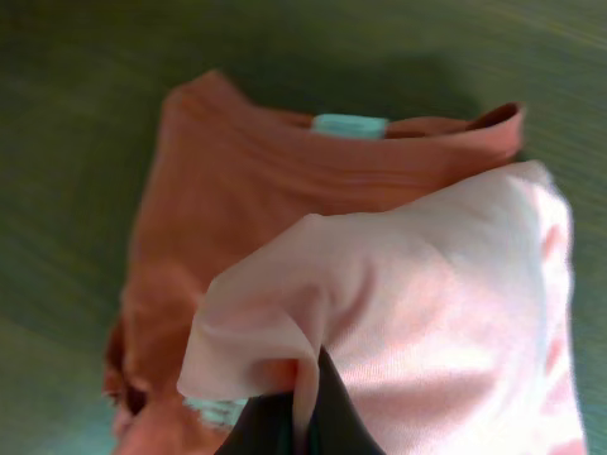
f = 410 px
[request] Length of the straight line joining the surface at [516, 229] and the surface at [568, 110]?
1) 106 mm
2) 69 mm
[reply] 1
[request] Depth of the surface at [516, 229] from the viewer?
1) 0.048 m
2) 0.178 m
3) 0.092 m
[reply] 2
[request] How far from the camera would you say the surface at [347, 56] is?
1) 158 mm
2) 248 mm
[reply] 2
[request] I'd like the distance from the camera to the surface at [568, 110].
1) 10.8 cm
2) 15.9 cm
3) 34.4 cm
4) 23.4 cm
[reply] 4
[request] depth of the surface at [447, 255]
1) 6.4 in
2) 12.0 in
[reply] 1
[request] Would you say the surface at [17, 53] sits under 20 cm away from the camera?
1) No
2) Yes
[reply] 1
